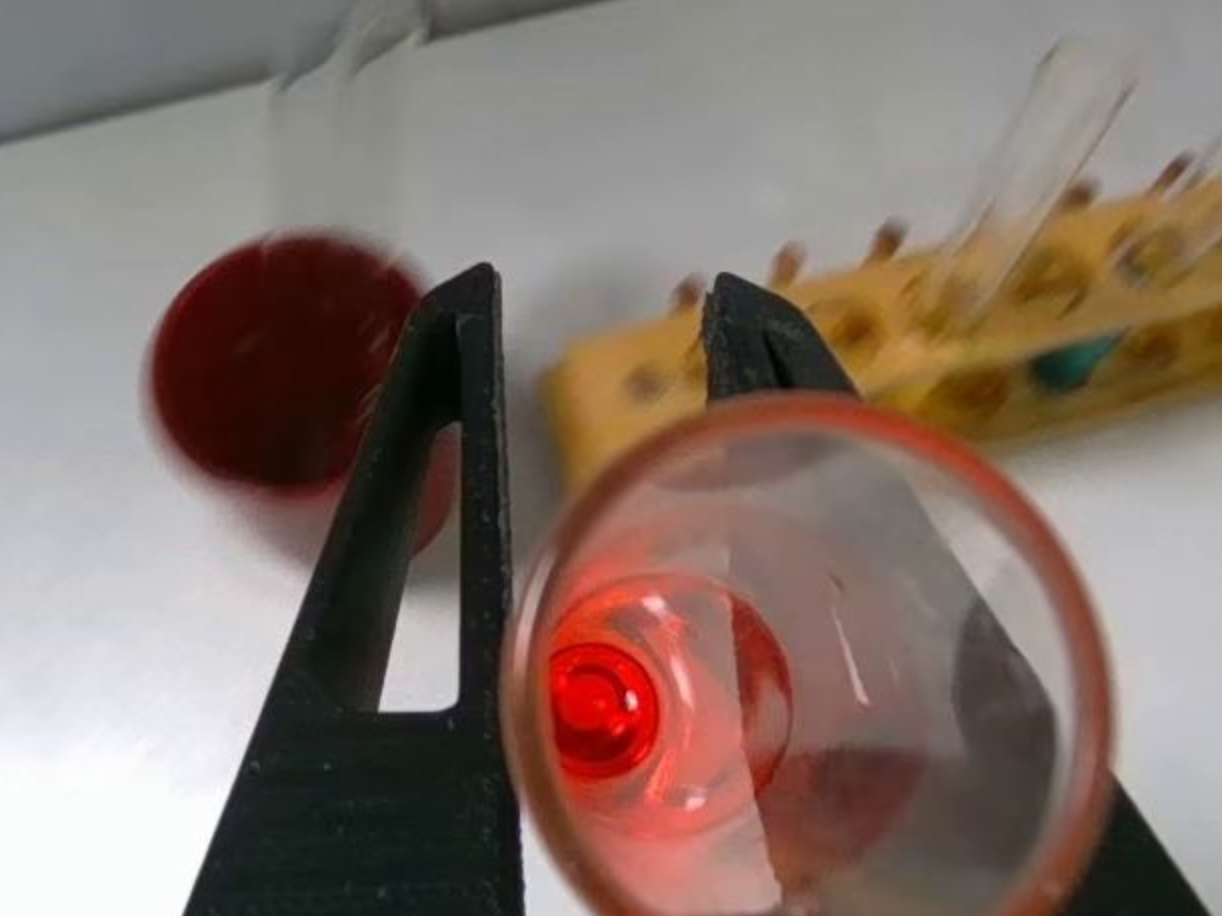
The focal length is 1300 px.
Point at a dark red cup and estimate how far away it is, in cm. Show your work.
Position in the image: (289, 315)
Edge pixels: (218, 488), (320, 234)
Size in the image = sqrt((320 - 218)^2 + (488 - 234)^2) = 274 px
Physical size: about 7.9 cm
Distance = focal length * physical size / size in the image = 1300 * 7.9 / 274 = 37.5 cm
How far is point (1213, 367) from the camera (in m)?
0.41
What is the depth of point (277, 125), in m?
0.50
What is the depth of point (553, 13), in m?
0.52
